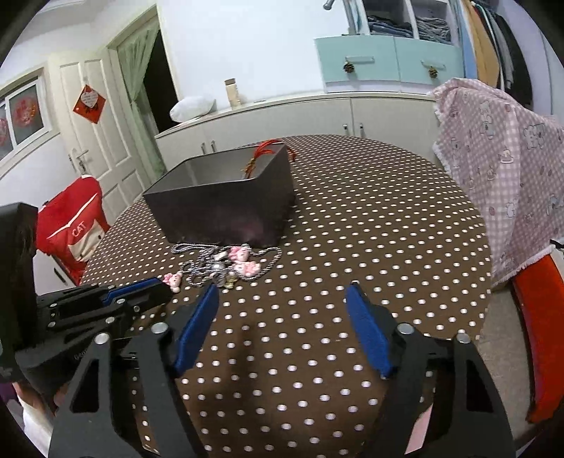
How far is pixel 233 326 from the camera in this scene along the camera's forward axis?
13.7cm

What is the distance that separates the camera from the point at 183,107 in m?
1.187

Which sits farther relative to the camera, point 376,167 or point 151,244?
point 376,167

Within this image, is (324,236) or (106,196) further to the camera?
(106,196)

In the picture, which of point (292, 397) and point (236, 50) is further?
point (236, 50)

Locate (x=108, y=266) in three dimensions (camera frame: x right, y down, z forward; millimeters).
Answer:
(-232, 49, 220)

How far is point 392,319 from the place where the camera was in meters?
0.075

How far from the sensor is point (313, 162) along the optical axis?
33.3 centimetres

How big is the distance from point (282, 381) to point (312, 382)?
0.055 feet

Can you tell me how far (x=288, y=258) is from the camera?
179mm

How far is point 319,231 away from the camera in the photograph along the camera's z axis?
0.648 ft

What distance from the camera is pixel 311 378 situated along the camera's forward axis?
100 mm

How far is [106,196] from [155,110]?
116.7cm

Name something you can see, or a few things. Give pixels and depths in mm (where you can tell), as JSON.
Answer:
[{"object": "red-covered chair", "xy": [74, 225]}, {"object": "round table", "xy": [353, 229], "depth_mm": 190}]

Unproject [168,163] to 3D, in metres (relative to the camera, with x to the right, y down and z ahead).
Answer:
(-0.721, -0.418, 1.207)

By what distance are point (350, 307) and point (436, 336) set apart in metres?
0.066

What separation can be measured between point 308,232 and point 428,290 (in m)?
0.116

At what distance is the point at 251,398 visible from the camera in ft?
0.311
